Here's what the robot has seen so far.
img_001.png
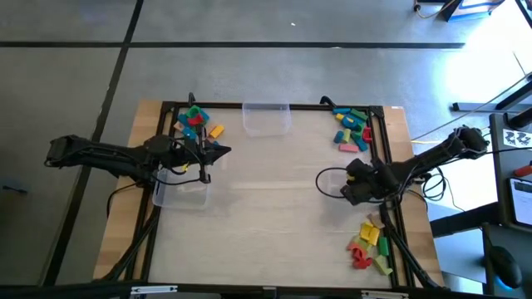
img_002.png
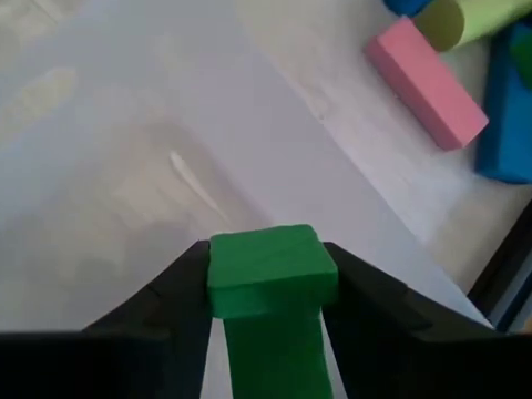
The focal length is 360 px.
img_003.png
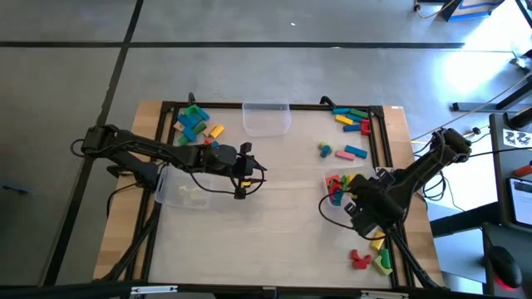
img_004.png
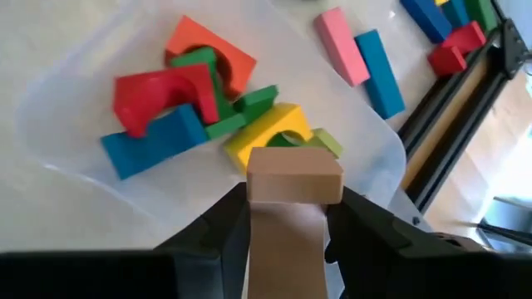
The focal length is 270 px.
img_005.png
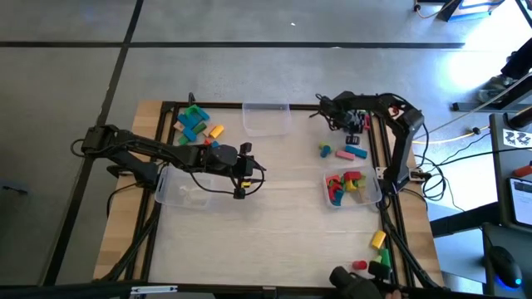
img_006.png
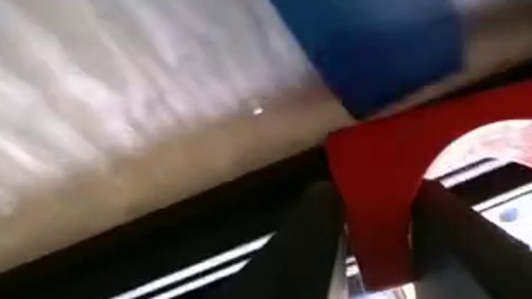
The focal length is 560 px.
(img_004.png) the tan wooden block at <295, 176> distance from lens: 0.081 meters.
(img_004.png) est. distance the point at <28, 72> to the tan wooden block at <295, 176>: 0.205 meters.
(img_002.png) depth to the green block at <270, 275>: 0.081 meters.
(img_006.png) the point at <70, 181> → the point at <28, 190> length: 0.008 meters.
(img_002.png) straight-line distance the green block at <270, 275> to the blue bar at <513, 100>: 0.207 meters.
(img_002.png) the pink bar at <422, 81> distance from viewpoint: 0.201 meters.
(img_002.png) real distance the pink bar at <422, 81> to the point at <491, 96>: 0.053 meters.
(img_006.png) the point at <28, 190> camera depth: 0.121 meters.
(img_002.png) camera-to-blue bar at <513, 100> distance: 0.216 meters.
